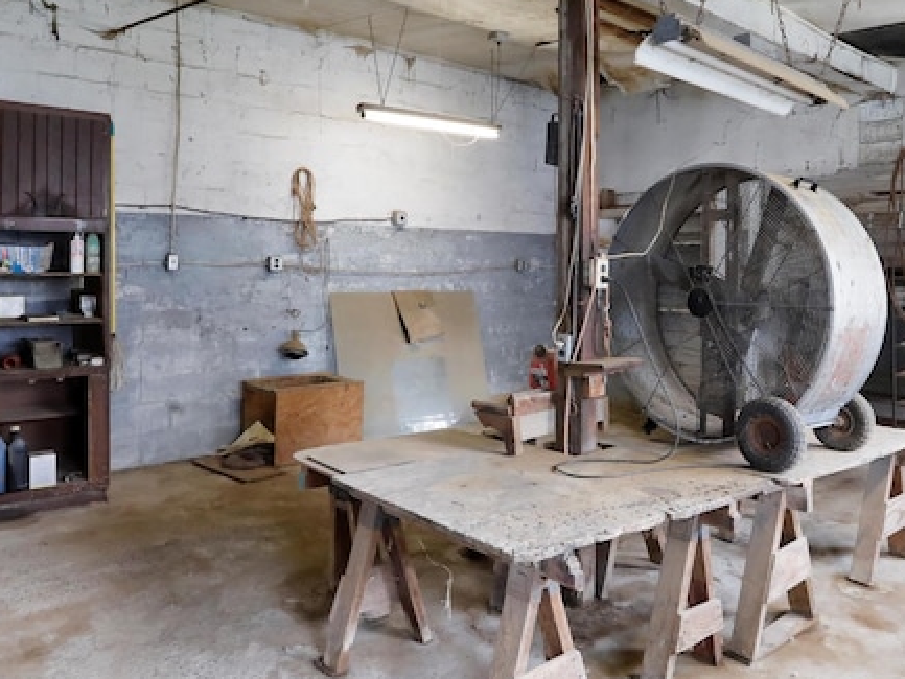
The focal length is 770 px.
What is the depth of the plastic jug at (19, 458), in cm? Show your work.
Edge pixels: (17, 425), (17, 491)
Real size ~ 33.3 cm
Apparent size = 491 - 425 = 66 px
Depth = focal length * real size / apparent size = 770 * 33.3 / 66 = 388.5 cm
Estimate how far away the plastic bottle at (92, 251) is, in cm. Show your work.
Edge pixels: (93, 233), (92, 273)
Real size ~ 21.8 cm
Apparent size = sqrt((93 - 92)**2 + (273 - 233)**2) = 40 px
Depth = focal length * real size / apparent size = 770 * 21.8 / 40 = 419.6 cm
